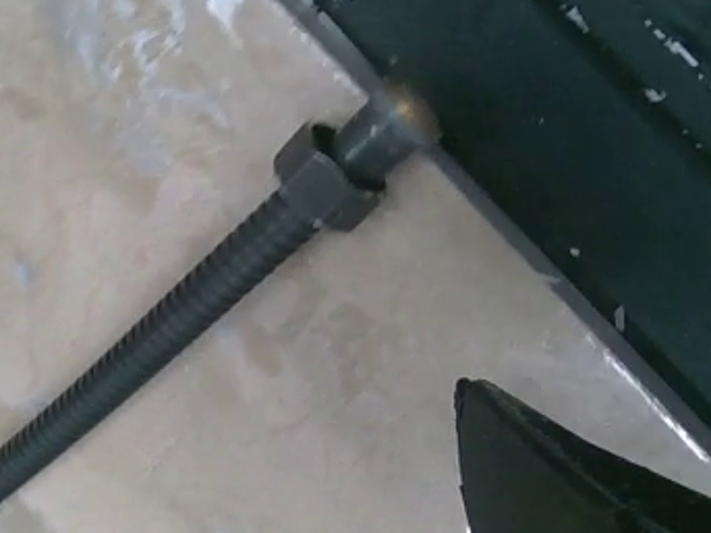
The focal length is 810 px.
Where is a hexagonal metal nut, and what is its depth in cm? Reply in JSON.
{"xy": [318, 189], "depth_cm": 17.2}
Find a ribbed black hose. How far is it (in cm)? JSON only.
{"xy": [272, 235], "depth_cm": 18.4}
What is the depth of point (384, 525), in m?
0.21
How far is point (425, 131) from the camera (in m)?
0.17
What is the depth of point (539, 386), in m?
0.19
